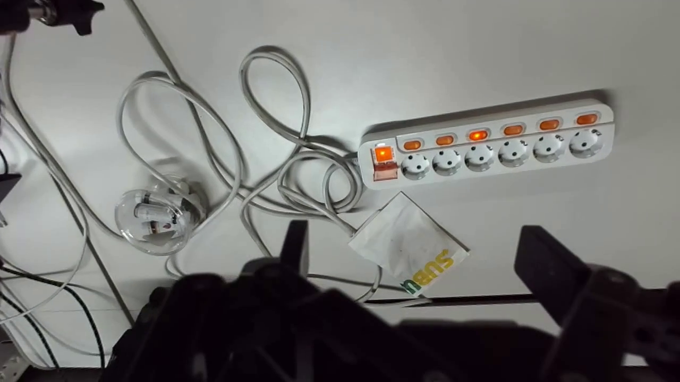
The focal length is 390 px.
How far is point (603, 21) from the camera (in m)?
0.458
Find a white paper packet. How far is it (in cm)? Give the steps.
Pixel: (406, 239)
Edges: (372, 216), (441, 275)
Apparent size = √((441 - 372)² + (275 - 216)²) = 91 px
Physical size ≈ 15.5 cm
Distance = focal length · physical size / apparent size = 390 · 15.5 / 91 = 66.4 cm
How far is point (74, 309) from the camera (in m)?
0.816
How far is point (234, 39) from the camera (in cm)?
52.2
